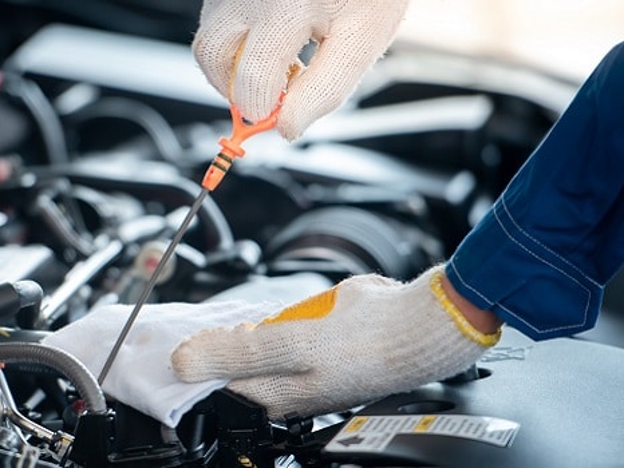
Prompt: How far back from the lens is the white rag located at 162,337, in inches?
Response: About 45.2 in.

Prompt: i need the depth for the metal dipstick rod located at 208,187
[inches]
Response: About 45.3 in.

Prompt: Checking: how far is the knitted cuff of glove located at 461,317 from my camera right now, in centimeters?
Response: About 107.9 cm.

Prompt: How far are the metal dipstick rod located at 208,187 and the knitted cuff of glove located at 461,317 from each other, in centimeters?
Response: About 18.1 cm.

